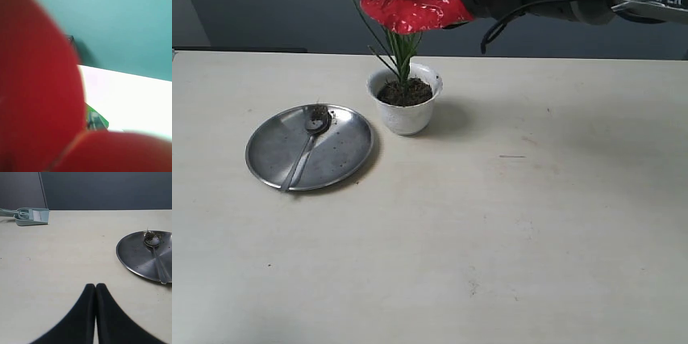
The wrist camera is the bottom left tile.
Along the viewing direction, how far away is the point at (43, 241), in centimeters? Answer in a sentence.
In this image, the depth of the point at (43, 241) is roughly 51.0 cm.
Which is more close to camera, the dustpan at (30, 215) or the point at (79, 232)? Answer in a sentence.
Between the dustpan at (30, 215) and the point at (79, 232), the lens is nearest to the point at (79, 232).
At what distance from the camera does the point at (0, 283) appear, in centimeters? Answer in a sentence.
The camera sees the point at (0, 283) at a depth of 38.4 cm.
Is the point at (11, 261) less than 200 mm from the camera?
no
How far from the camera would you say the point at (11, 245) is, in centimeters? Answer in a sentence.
The point at (11, 245) has a depth from the camera of 50.3 cm.
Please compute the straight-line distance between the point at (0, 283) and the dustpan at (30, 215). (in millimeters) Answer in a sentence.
The distance from the point at (0, 283) to the dustpan at (30, 215) is 315 mm.
